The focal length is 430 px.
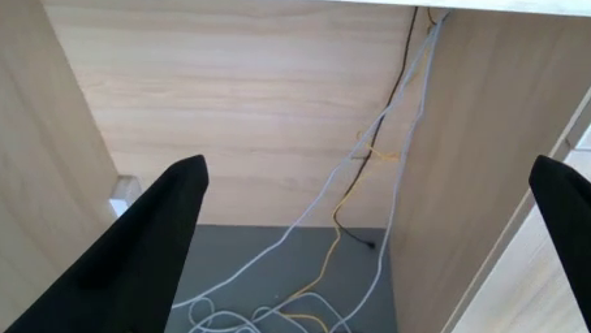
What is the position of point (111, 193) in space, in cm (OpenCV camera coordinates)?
(-50.5, 7.6, 124.9)

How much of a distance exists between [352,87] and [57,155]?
67.6 centimetres

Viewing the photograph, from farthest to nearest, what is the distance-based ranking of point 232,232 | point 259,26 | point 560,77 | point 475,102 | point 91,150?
point 232,232 > point 91,150 > point 259,26 > point 475,102 > point 560,77

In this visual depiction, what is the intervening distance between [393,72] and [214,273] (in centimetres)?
79.7

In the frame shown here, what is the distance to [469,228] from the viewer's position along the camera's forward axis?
686 millimetres

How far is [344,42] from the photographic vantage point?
0.952m

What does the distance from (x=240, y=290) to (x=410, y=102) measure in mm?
733

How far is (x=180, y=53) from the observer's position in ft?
3.308

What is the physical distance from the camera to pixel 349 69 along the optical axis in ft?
3.273

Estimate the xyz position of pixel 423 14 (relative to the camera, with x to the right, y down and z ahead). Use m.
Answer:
(0.264, -0.310, 0.875)

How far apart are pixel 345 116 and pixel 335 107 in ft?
0.126

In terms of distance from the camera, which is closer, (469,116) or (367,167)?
(469,116)

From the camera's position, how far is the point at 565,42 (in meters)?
0.448

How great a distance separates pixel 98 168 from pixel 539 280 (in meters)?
1.056

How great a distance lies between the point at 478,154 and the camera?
669 mm

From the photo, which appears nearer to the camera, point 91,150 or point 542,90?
point 542,90

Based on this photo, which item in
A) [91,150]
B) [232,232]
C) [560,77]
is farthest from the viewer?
[232,232]

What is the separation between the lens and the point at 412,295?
3.436 ft

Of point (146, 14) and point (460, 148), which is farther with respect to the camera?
point (146, 14)

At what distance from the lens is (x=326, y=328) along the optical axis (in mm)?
1195

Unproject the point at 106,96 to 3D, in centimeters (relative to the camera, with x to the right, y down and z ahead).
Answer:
(-45.5, -16.7, 110.8)

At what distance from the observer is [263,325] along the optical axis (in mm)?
1212

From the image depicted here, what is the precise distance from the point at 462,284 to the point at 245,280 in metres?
0.758
